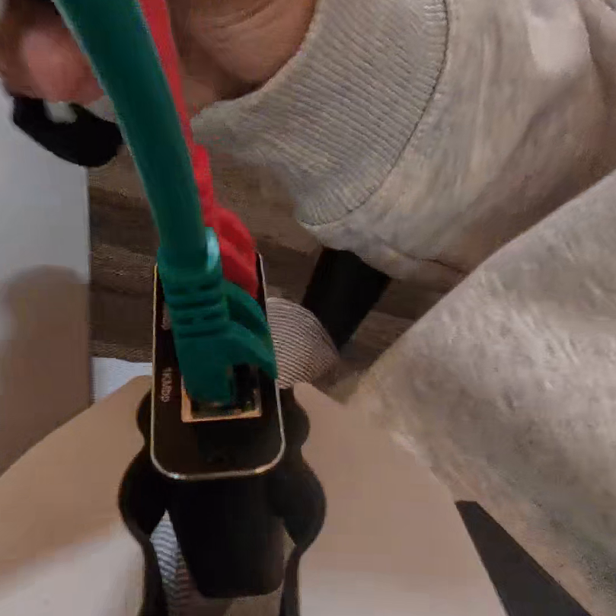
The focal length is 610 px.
distance from camera to the spot at pixel (405, 550) - 0.081 m
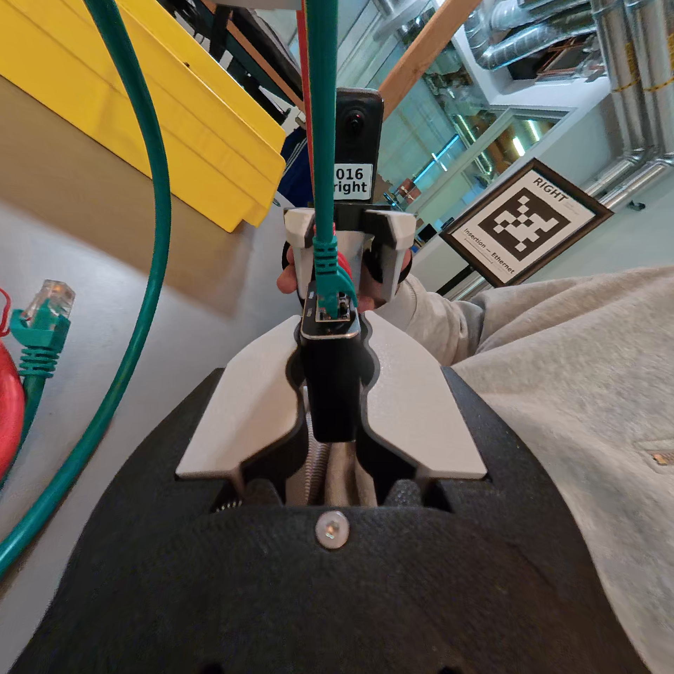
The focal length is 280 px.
distance from camera to the grey table at (218, 291) - 0.244 m
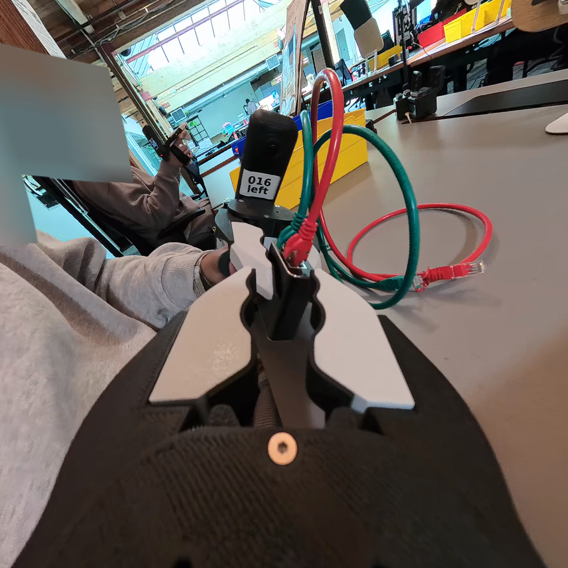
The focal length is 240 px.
distance from camera to the spot at pixel (378, 3) - 4.208 m
